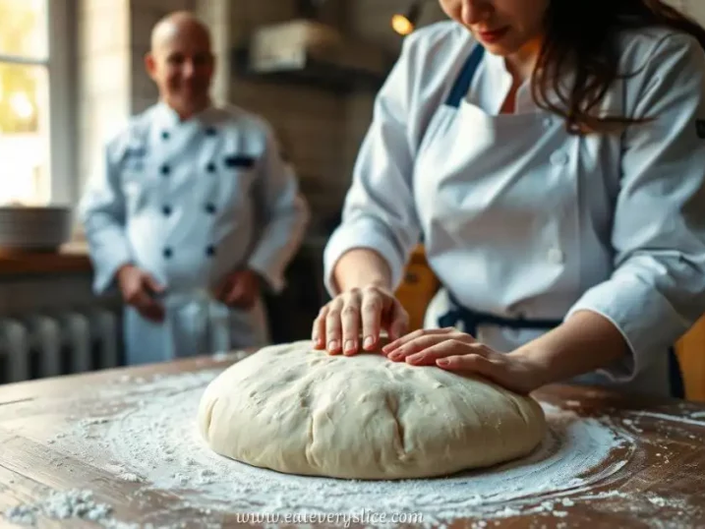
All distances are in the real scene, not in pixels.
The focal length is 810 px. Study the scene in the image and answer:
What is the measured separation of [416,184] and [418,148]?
0.07 metres

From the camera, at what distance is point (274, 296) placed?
327 cm

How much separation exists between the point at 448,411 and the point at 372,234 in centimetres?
51

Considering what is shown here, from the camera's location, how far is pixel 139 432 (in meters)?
1.08

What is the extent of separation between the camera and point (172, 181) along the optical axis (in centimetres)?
261

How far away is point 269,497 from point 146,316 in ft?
6.04

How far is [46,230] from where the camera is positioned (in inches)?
101

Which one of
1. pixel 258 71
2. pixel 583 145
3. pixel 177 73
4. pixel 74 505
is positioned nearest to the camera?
pixel 74 505

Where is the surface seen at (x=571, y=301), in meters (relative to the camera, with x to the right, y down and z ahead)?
(0.36, 0.06, 1.34)

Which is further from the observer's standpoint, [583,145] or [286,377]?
[583,145]

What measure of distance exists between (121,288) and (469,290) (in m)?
1.54

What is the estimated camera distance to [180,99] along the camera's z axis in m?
2.62

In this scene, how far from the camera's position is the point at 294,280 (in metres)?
3.28

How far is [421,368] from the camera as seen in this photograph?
42.6 inches

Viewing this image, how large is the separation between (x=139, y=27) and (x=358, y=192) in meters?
1.82

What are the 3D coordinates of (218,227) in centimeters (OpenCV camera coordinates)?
(-43, -12, 261)

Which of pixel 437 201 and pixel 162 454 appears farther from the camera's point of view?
pixel 437 201

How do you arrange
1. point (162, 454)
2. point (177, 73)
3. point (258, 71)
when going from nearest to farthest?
point (162, 454) < point (177, 73) < point (258, 71)

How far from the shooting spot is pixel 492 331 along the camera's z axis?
55.5 inches

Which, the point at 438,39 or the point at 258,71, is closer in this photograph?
the point at 438,39

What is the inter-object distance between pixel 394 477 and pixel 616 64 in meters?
0.74

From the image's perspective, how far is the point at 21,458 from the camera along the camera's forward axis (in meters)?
0.95

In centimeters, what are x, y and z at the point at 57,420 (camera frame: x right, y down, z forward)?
(-41, 22, 112)
